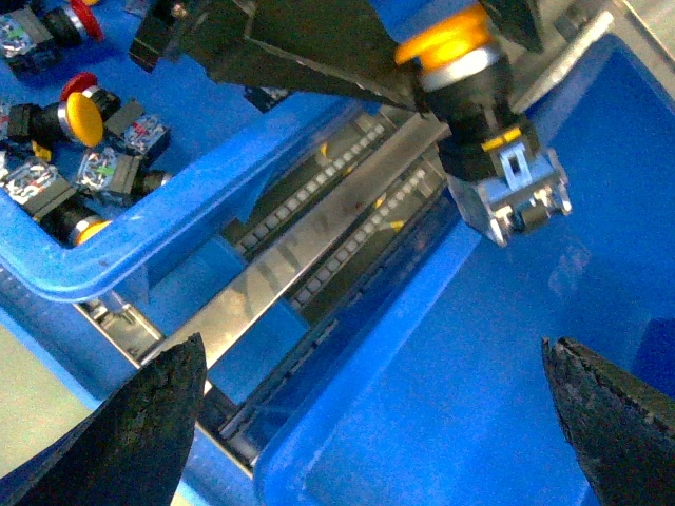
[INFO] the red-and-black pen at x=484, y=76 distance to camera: no red-and-black pen visible
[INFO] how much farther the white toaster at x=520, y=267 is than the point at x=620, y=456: not found
